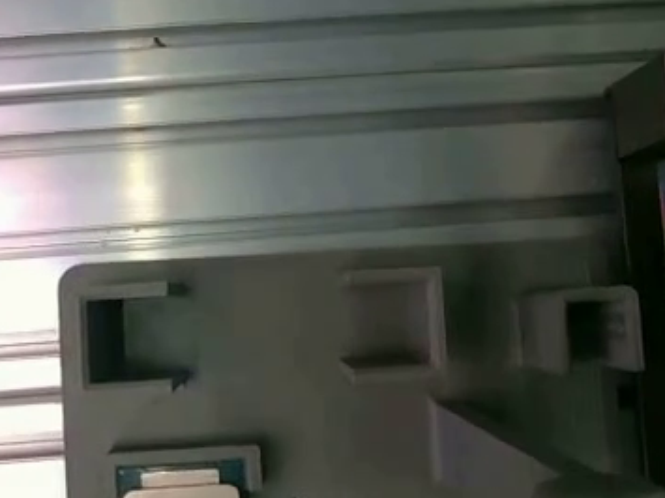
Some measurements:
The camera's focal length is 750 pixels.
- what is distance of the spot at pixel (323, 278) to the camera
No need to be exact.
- 29 cm
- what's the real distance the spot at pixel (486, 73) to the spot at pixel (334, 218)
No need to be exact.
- 9 cm
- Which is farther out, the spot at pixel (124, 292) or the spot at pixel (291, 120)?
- The spot at pixel (291, 120)
